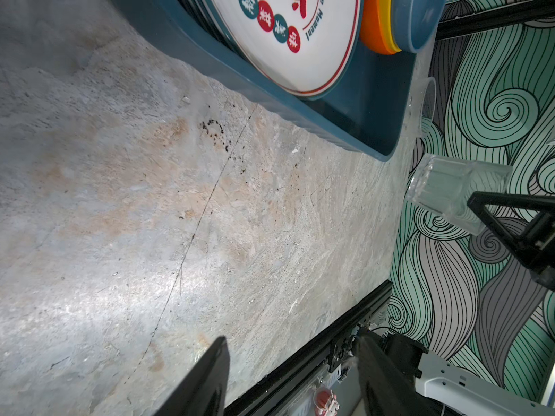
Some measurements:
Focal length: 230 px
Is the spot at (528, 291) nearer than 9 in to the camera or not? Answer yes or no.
no
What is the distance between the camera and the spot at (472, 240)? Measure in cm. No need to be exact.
62 cm
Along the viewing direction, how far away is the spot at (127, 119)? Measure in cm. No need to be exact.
16 cm
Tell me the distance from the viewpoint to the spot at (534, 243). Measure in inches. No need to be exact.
8 in
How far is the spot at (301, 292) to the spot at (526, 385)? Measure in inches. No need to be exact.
28 in
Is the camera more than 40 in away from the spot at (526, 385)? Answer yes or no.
no
